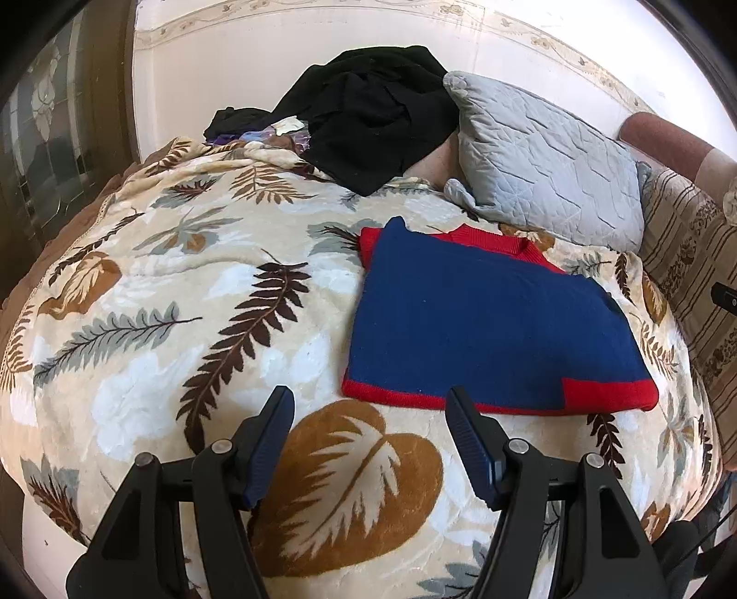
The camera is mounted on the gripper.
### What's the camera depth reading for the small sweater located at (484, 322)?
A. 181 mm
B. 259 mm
B.

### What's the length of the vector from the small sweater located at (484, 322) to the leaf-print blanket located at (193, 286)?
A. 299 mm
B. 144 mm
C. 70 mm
A.

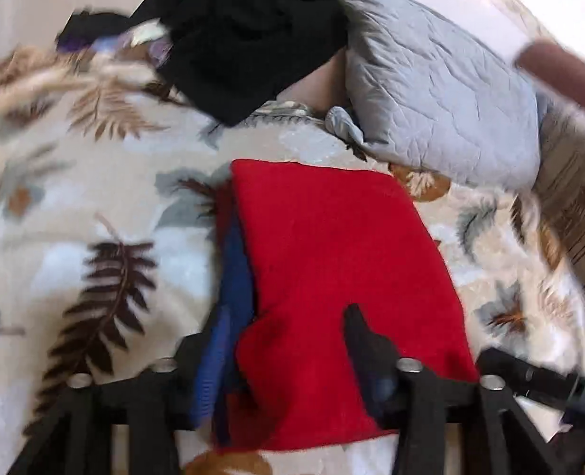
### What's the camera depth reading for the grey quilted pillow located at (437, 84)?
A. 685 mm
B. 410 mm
B.

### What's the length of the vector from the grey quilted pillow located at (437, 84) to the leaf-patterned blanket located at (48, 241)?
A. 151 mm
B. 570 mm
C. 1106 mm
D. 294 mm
B.

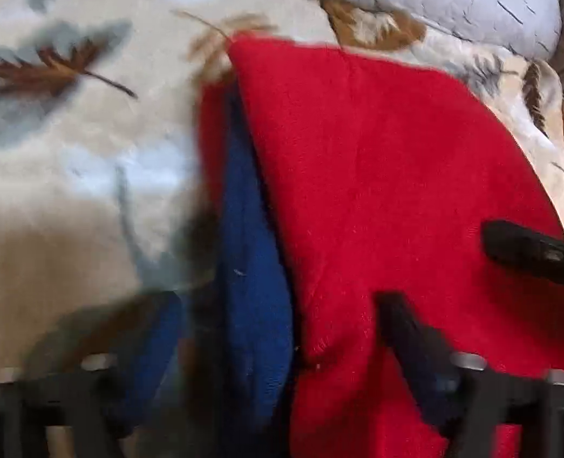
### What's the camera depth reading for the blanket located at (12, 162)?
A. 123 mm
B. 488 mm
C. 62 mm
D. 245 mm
A.

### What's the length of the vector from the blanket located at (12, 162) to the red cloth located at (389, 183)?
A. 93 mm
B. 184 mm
B.

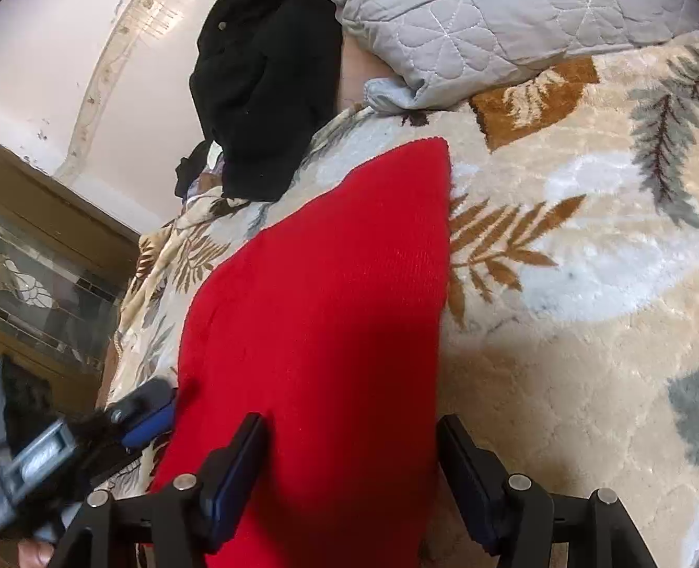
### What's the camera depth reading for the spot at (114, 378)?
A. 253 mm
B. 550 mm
B.

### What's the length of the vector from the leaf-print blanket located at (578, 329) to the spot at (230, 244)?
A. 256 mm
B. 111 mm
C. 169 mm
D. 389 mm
D.

